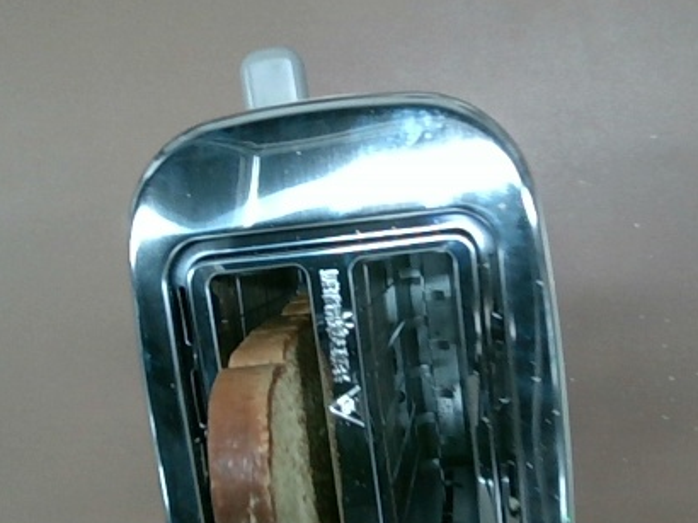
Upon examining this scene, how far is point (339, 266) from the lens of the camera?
0.232m

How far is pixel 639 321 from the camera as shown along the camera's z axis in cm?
39.2

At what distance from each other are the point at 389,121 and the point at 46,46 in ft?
1.006

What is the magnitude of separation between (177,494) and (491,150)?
17.0cm

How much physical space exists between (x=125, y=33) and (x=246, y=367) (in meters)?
0.295

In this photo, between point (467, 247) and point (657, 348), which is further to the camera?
point (657, 348)

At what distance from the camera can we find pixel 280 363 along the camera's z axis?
0.725ft

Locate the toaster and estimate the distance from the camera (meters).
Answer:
[373, 169], 0.226 meters

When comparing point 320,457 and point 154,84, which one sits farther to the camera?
point 154,84

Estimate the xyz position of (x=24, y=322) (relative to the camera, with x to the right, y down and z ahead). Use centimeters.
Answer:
(-21.5, 4.2, 45.7)

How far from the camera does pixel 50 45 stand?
0.439 meters

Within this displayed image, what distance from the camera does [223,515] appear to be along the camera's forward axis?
19.6 centimetres

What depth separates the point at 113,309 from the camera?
446 millimetres

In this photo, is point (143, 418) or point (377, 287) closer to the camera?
point (377, 287)

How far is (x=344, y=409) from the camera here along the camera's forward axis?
235 mm

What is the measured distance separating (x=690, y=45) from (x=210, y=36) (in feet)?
0.943

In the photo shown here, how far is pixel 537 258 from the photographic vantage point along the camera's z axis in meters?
0.222

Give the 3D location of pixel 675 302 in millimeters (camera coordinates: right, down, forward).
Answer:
(200, 25, 387)
